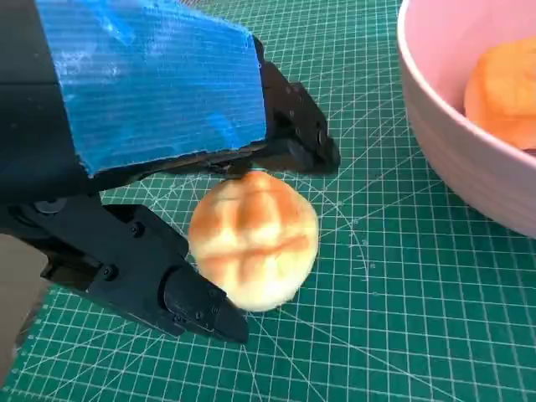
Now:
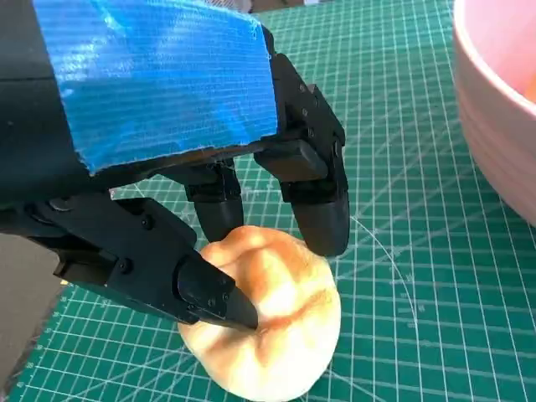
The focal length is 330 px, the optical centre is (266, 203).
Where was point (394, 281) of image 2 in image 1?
[351, 246]
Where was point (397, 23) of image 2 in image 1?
[369, 13]
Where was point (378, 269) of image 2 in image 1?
[339, 235]
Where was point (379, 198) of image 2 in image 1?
[343, 175]
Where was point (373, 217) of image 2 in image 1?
[338, 191]
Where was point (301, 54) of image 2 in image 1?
[280, 40]
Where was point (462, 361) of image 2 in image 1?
[401, 307]
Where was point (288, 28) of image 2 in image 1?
[268, 14]
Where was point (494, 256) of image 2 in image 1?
[434, 224]
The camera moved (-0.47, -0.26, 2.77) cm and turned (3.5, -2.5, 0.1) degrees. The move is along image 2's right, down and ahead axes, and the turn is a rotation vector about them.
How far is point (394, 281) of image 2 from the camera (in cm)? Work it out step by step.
Same point in image 1: (351, 246)
Lens distortion: small
Without the rotation = (351, 246) rotated by (-3.5, 2.5, -0.1) degrees = (368, 267)
Parallax in x = 368 − 394 = -26 px
Pixels from centre = 368 − 266 = 102 px
Depth = (focal length × move right − pixels from centre × move ahead) / parallax = (330 × (-0.47) − 102 × 2.77) / (-26) = (-155.1 − 282.54) / (-26) = -437.64 / (-26) = 16.8 cm
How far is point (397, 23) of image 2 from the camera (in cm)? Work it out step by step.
Same point in image 1: (369, 13)
Lens distortion: small
Without the rotation = (369, 13) rotated by (-3.5, 2.5, -0.1) degrees = (381, 36)
Parallax in x = 381 − 397 = -16 px
Pixels from centre = 381 − 266 = 115 px
Depth = (focal length × move right − pixels from centre × move ahead) / parallax = (330 × (-0.47) − 115 × 2.77) / (-16) = (-155.1 − 318.55) / (-16) = -473.65 / (-16) = 29.6 cm
